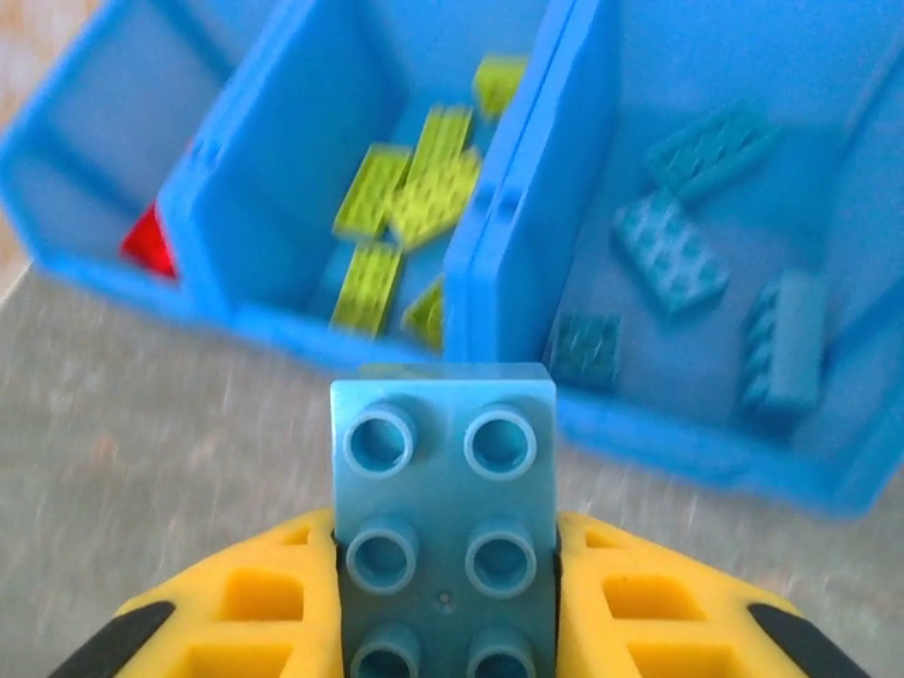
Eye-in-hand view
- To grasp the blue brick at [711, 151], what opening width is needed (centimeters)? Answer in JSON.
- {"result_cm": 3.7}
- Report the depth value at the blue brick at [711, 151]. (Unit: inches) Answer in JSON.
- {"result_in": 12.0}
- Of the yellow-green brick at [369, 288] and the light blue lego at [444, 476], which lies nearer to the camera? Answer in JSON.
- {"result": "light blue lego"}
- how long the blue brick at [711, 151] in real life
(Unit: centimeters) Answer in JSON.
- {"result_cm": 6.6}
